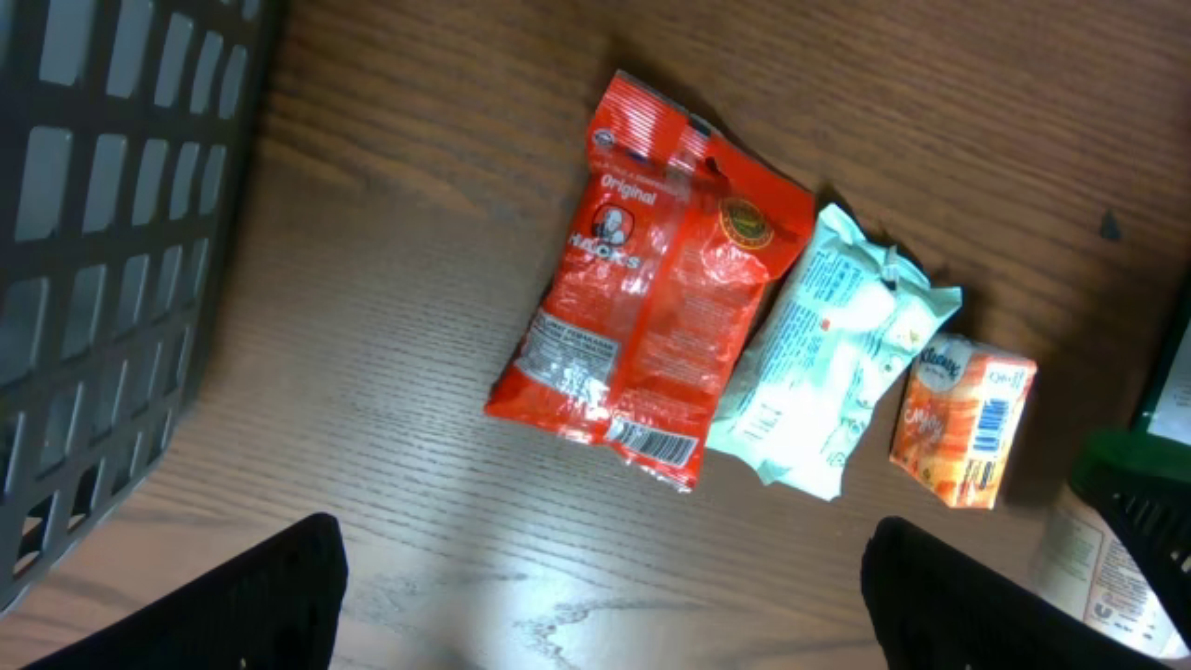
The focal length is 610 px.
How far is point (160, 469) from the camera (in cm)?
29.7
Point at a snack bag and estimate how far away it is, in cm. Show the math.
Position in the image: (693, 222)
Opposite edges: (598, 442), (718, 134)
Apparent size = √((718 − 598)² + (442 − 134)²) = 331 px
Physical size ≈ 15.0 cm
Distance = focal length × physical size / apparent size = 610 × 15.0 / 331 = 27.6 cm
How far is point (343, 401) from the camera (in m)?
0.298
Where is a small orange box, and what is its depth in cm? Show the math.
Position in the image: (970, 380)
Opposite edges: (935, 492), (981, 344)
Apparent size = √((981 − 935)² + (492 − 344)²) = 155 px
Physical size ≈ 7.3 cm
Distance = focal length × physical size / apparent size = 610 × 7.3 / 155 = 28.7 cm
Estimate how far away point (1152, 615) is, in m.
0.252
